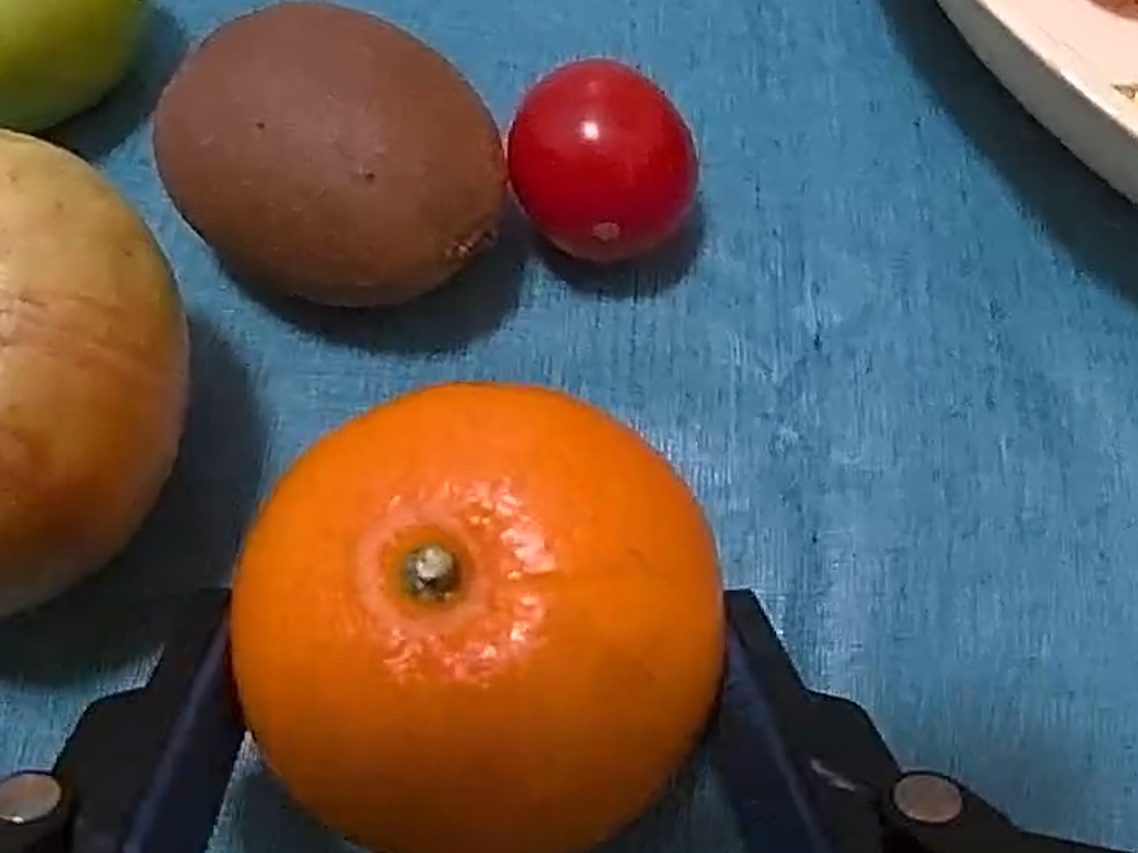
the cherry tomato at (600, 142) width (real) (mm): 28
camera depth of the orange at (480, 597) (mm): 88
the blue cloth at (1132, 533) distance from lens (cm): 12
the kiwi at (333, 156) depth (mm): 134
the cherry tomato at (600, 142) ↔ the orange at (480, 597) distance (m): 0.08
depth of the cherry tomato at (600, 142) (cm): 14
